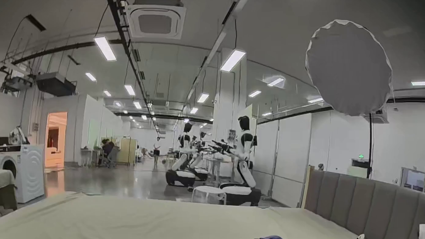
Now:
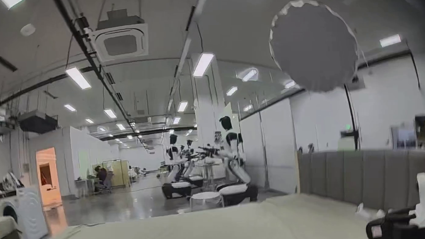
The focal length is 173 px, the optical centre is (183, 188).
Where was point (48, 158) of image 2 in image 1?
[59, 121]
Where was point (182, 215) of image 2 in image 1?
[182, 204]
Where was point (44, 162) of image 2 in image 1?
[54, 124]
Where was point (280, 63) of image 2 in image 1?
[313, 76]
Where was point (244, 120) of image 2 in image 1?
[262, 124]
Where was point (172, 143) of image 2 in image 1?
[186, 131]
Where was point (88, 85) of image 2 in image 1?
[114, 58]
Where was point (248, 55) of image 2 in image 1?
[279, 62]
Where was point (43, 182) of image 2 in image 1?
[49, 145]
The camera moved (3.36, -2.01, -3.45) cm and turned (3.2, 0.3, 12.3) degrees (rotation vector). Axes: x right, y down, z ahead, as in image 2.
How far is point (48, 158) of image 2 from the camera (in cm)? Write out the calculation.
Match in image 1: (59, 121)
Lens distortion: too large to triangulate
Depth by eye: about 626.9 cm
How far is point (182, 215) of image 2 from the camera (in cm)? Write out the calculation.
Match in image 1: (182, 204)
Lens distortion: small
Corrected for the turn = (182, 204) rotated by (-3.2, -0.3, -12.3) degrees = (186, 214)
Parallax in x = 186 - 182 = 4 px, too small to triangulate
Depth by eye: about 118.6 cm
